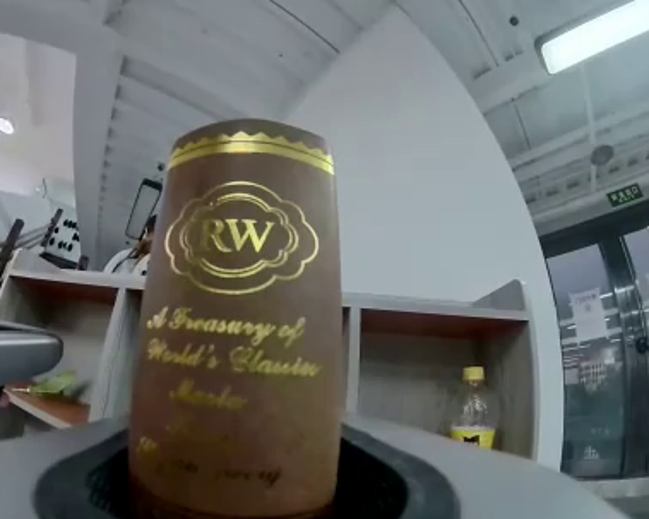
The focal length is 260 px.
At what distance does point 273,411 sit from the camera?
5.9cm

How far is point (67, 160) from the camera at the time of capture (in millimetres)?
2909

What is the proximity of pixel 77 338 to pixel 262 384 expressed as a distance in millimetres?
550

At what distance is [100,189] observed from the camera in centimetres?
207.4

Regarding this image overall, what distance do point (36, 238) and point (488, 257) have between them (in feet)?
20.484

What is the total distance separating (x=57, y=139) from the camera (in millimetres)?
2532

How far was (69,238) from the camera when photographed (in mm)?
4284

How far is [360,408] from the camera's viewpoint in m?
0.371

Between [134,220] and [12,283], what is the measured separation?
2.371 m

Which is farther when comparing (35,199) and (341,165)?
(35,199)

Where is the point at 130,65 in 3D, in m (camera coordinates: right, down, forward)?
(-1.159, -1.348, 1.197)

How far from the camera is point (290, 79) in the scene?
4.940 ft

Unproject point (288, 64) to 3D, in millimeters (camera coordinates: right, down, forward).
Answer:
(-152, -1200, 1414)

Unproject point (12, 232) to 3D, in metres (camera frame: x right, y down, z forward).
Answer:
(-4.727, -0.611, 2.193)

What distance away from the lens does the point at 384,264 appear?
0.671 m

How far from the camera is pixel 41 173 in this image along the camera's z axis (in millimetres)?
2941

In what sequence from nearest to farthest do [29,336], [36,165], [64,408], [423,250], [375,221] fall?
[29,336], [64,408], [423,250], [375,221], [36,165]

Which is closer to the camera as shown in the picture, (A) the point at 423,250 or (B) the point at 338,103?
(A) the point at 423,250

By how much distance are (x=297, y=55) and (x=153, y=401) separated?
1827 mm

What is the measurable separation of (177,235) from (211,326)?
0.030m

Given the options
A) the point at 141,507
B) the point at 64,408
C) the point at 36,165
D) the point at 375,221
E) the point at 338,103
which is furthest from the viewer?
the point at 36,165

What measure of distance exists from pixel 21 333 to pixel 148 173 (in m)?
2.640

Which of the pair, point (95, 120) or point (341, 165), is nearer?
point (341, 165)
